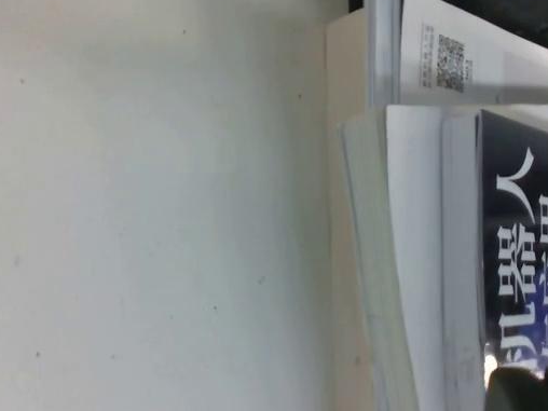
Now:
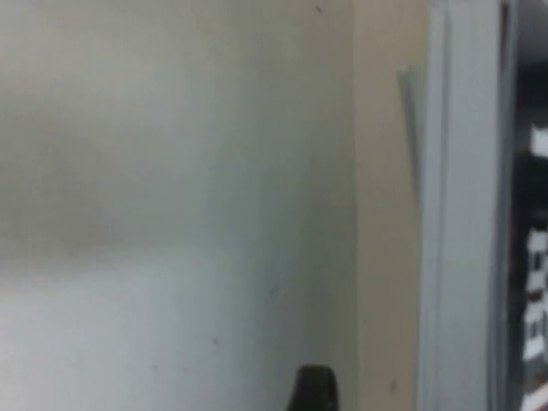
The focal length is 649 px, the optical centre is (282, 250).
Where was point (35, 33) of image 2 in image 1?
[85, 100]
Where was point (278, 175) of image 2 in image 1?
[255, 198]
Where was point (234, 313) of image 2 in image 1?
[219, 292]
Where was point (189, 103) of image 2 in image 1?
[187, 146]
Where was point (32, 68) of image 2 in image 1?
[83, 120]
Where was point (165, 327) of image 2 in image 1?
[167, 294]
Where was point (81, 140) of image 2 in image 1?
[112, 165]
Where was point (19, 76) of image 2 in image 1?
[75, 124]
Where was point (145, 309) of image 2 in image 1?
[152, 279]
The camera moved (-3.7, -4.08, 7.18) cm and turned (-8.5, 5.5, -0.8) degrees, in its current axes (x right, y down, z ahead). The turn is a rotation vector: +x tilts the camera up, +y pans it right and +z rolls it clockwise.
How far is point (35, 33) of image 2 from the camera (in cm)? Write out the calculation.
In image 1: (85, 100)
Lens distortion: small
Without the rotation = (85, 100) rotated by (8.5, -5.5, 0.8) degrees = (6, -17)
Parallax in y = -17 − 33 = -50 px
Pixels from centre = -17 − 250 = -267 px
Depth = (focal length × move down − pixels from centre × move ahead) ÷ parallax = (649 × (-4.08) − (-267) × 7.18) ÷ (-50) = (-2647.92 − (-1917.06)) ÷ (-50) = -730.86 ÷ (-50) = 14.6 cm
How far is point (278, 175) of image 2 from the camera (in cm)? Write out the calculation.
In image 1: (255, 198)
Lens distortion: small
Without the rotation = (255, 198) rotated by (8.5, -5.5, 0.8) degrees = (192, 97)
Parallax in x = 192 − 278 = -86 px
Pixels from centre = 192 − 282 = -90 px
Depth = (focal length × move right − pixels from centre × move ahead) ÷ parallax = (649 × (-3.7) − (-90) × 7.18) ÷ (-86) = (-2401.3 − (-646.2)) ÷ (-86) = -1755.1 ÷ (-86) = 20.4 cm
